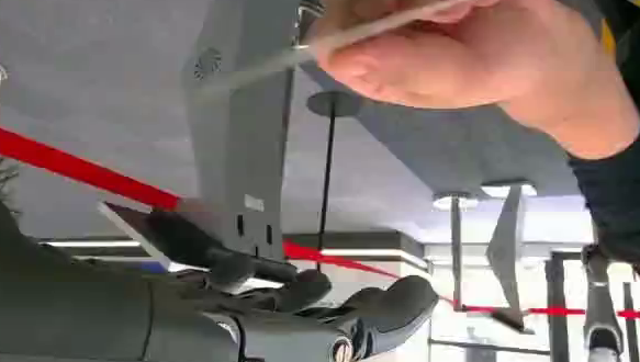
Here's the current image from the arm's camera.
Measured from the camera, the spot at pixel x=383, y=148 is 291 centimetres away.
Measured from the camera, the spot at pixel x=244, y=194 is 106 centimetres away.
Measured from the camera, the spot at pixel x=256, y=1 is 117 centimetres away.
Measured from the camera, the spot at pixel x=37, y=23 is 199 centimetres away.
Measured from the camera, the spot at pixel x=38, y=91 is 263 centimetres away.
